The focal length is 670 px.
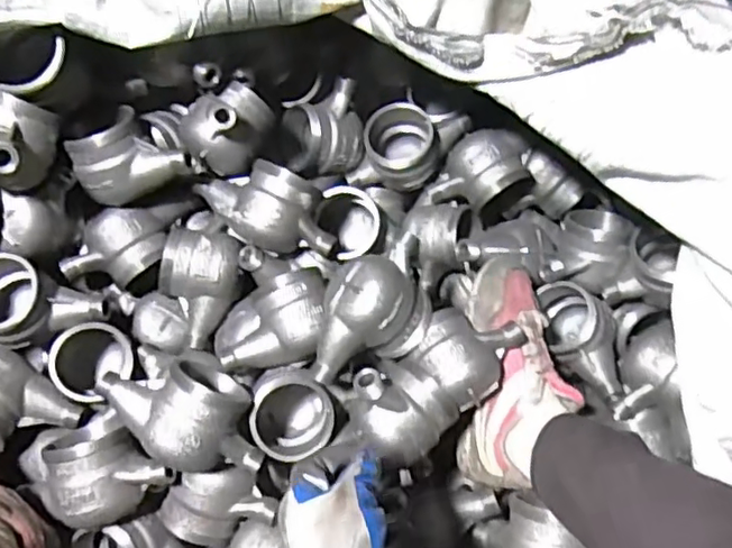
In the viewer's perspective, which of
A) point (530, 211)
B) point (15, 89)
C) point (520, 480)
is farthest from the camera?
point (530, 211)

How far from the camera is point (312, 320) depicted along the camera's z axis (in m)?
0.646

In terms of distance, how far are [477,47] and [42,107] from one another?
0.394 m

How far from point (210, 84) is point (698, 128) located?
43.9cm

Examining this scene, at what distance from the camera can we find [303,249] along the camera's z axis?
71.9cm

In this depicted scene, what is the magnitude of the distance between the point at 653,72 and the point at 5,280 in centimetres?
63.1

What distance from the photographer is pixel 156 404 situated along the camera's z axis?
23.00 inches

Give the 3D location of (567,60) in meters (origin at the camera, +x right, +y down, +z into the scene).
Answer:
(0.178, -0.188, 0.589)

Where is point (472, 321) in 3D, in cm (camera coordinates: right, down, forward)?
(10.8, 4.9, 68.1)

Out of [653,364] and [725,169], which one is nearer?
[725,169]

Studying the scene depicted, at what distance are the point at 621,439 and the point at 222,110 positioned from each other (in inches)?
18.35

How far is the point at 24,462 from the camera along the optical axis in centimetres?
65.0

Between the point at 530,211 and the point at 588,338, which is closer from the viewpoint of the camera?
the point at 588,338

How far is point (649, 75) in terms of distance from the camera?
1.884 feet

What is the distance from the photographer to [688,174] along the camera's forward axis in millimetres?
535

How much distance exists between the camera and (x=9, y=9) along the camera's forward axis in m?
0.528

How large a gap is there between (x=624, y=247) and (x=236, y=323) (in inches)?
16.54

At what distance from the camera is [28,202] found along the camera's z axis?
0.635 metres

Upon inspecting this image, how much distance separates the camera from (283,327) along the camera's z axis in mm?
642

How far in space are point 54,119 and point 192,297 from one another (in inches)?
8.41

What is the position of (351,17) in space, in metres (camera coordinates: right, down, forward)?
(-0.013, -0.239, 0.622)

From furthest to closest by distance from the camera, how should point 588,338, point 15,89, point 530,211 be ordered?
point 530,211 > point 588,338 > point 15,89

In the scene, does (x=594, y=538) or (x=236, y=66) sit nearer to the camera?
(x=594, y=538)
